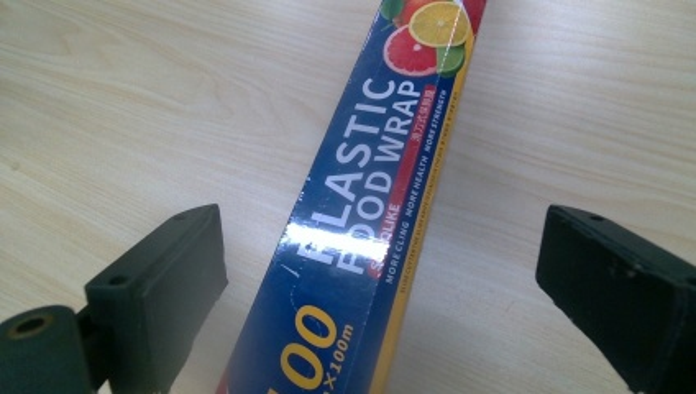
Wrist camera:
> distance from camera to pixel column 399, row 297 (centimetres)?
12.0 centimetres
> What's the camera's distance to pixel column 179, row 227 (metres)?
0.081 metres
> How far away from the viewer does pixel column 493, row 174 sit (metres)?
0.193 metres
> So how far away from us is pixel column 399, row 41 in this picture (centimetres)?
16.0 centimetres
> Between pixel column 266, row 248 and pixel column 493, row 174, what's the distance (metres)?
0.127 metres
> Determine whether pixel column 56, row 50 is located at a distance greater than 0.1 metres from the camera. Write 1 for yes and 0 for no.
1
